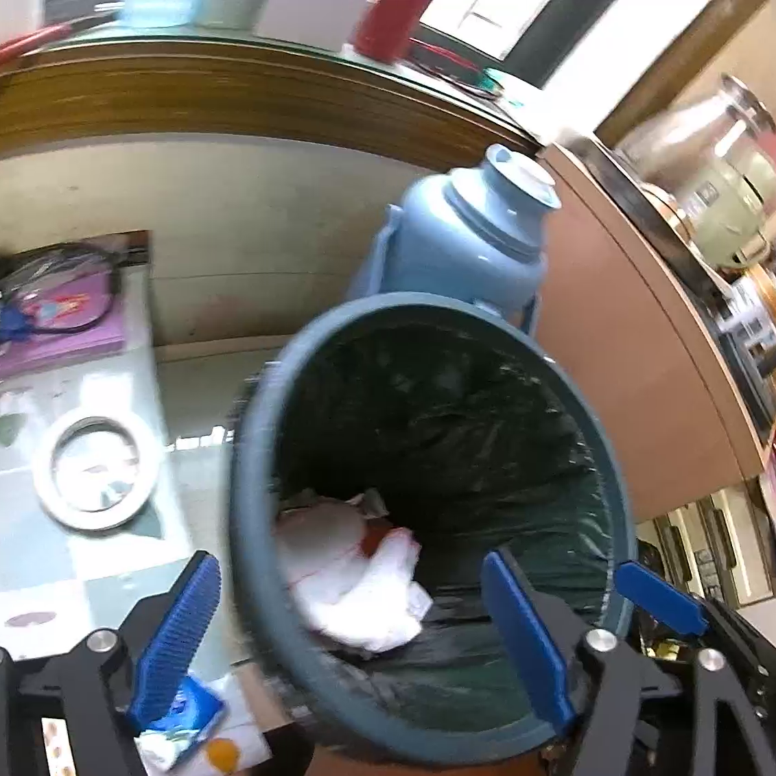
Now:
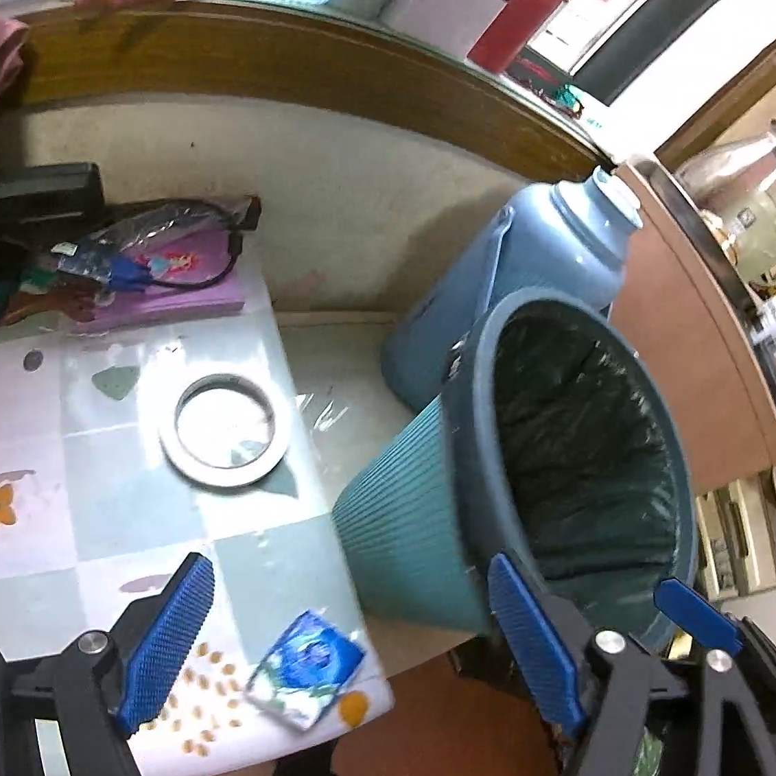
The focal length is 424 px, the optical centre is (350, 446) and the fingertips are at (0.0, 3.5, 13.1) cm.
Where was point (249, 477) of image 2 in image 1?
[113, 520]
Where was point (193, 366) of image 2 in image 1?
[71, 410]
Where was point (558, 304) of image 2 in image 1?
[431, 310]
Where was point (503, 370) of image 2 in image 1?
[382, 390]
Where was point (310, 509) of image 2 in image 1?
[175, 551]
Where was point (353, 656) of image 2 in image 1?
[211, 703]
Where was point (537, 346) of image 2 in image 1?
[419, 359]
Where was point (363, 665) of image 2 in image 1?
[227, 712]
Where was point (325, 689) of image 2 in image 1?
[182, 735]
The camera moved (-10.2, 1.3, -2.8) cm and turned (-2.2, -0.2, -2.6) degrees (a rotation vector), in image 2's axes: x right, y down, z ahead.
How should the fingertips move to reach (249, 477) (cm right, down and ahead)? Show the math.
Same point in image 1: (113, 520)
Lens distortion: too large to triangulate
Depth by eye: about 30.7 cm
Right of the camera: about -7.5 cm
Down from the camera: about 2.3 cm
Offset = (right, down, depth) - fingertips = (-7.5, 2.3, 30.7) - (0.0, 3.5, 13.1) = (-7.5, -1.2, 17.6) cm
Between the fingers? no
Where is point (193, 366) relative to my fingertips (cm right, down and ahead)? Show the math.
Same point in image 1: (71, 410)
Lens distortion: too large to triangulate
Depth by eye: about 33.0 cm
Right of the camera: about -13.0 cm
Down from the camera: about -6.7 cm
Offset = (right, down, depth) - fingertips = (-13.0, -6.7, 33.0) - (0.0, 3.5, 13.1) = (-13.0, -10.2, 19.9) cm
Between the fingers? no
